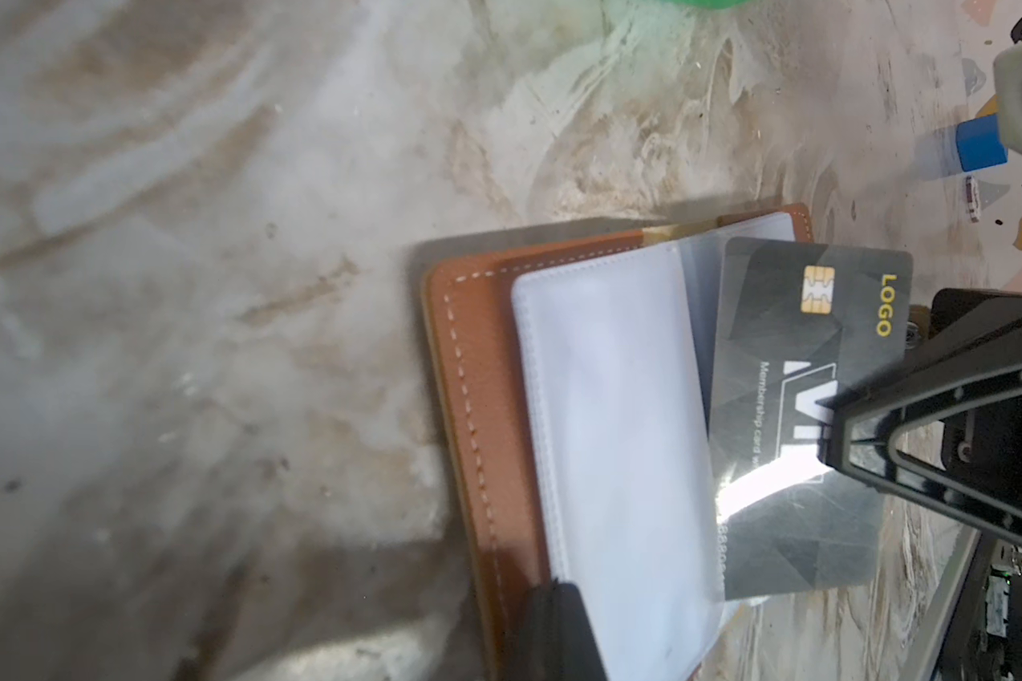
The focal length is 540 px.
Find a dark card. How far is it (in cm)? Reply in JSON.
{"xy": [813, 303], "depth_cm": 13.8}
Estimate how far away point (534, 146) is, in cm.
11.5
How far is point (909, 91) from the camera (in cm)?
35.9
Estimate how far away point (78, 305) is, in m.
0.062
